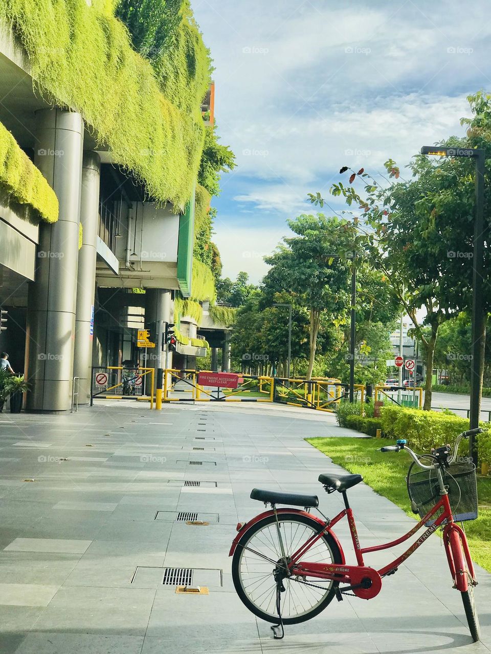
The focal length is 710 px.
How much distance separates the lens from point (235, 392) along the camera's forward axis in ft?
104

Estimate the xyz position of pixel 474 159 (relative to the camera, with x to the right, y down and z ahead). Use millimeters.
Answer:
(3834, -2806, 11820)

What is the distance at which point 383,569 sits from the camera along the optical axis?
445 cm

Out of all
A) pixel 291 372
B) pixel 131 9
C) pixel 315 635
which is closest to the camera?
pixel 315 635

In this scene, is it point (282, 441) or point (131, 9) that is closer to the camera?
point (282, 441)

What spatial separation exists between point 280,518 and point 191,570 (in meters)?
1.35

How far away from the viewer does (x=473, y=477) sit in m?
4.35

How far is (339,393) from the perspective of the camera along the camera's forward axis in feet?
105

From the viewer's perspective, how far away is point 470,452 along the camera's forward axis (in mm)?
10367

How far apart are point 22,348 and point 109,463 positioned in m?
19.8

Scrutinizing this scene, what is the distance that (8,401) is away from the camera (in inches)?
771

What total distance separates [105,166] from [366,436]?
15.0m

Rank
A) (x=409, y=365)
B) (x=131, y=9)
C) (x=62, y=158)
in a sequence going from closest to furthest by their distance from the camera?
(x=62, y=158) < (x=131, y=9) < (x=409, y=365)

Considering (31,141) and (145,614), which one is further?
(31,141)

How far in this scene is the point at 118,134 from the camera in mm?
21281

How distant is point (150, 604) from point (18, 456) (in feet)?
23.4

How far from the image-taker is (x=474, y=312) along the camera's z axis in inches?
405

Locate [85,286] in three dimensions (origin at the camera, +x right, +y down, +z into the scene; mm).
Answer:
(-5216, -1323, 22953)

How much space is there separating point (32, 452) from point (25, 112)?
1165 cm

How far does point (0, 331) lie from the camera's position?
22.6 metres

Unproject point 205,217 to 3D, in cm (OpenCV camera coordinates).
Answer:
(-252, -694, 4488)

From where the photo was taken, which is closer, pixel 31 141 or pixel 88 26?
pixel 88 26

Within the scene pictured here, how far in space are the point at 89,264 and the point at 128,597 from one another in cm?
1929
